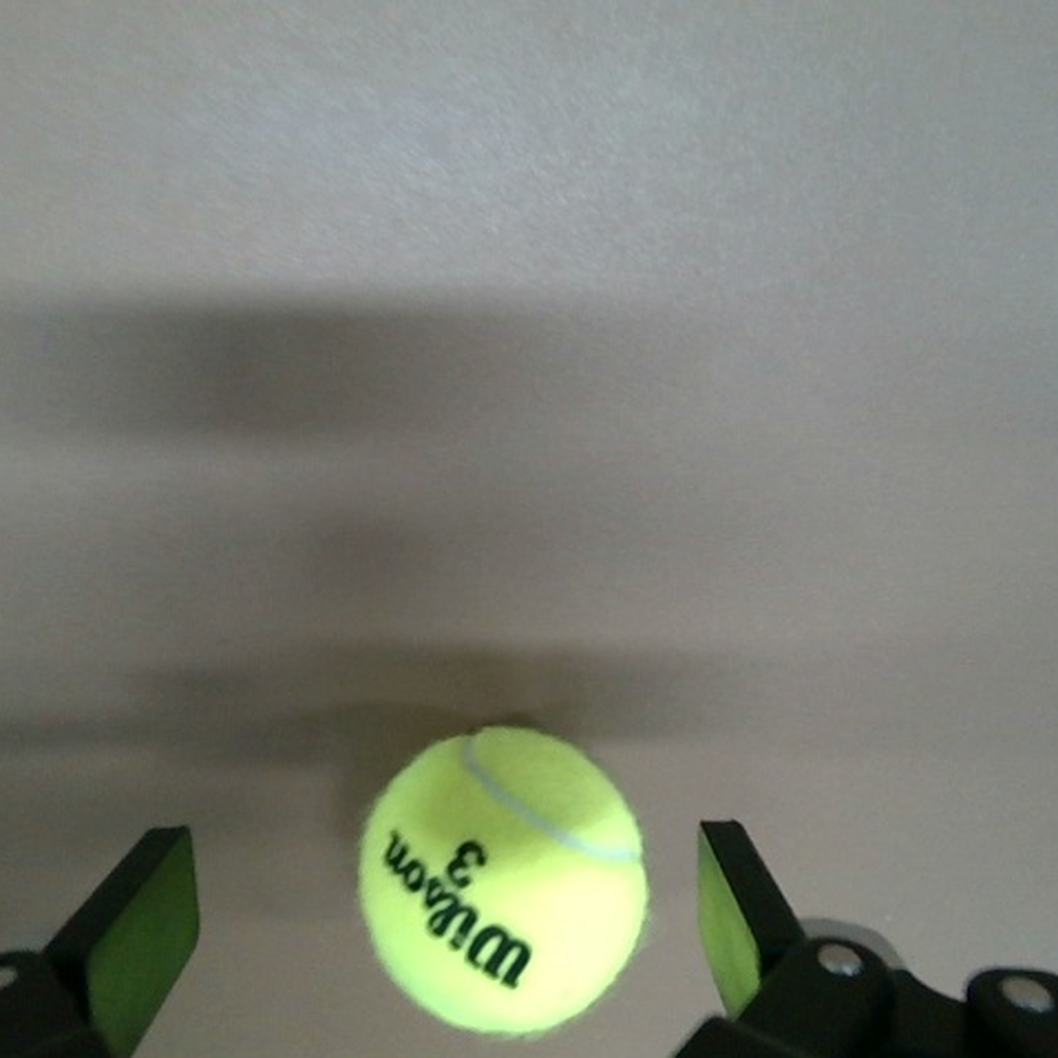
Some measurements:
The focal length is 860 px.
Tell me how wide the tennis ball is. [cm]
=> Approximately 6.6 cm.
